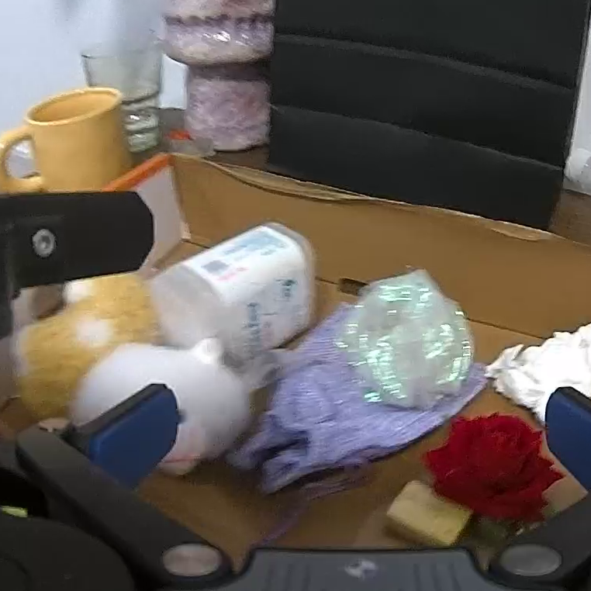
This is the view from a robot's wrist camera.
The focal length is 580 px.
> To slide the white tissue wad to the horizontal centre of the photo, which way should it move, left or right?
Left.
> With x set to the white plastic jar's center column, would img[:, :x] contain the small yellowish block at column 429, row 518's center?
No.
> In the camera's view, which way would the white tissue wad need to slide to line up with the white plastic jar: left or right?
Left.
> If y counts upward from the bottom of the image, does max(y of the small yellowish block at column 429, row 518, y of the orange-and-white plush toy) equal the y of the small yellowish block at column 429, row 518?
No.
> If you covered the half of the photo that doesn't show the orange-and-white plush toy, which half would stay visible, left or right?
Left.
